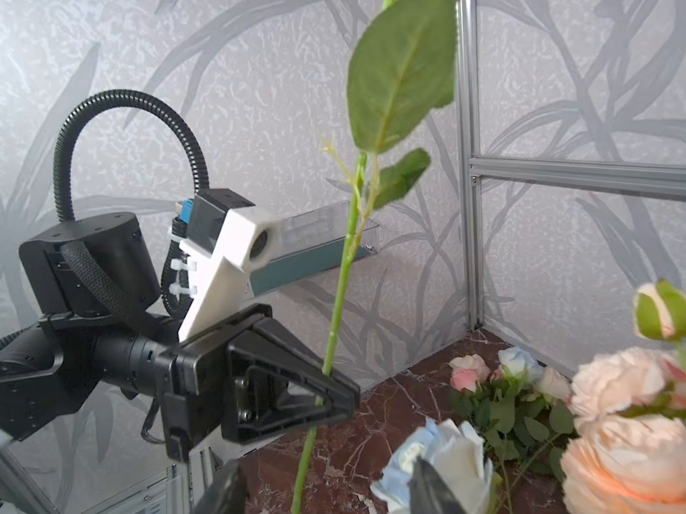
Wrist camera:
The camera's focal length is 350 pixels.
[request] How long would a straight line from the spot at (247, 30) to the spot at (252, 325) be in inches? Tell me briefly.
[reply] approx 20.5 inches
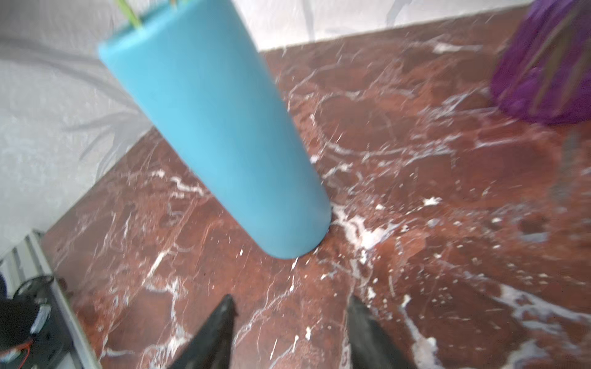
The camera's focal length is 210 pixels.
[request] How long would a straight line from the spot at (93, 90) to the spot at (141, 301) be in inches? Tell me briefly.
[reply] approx 22.3 inches
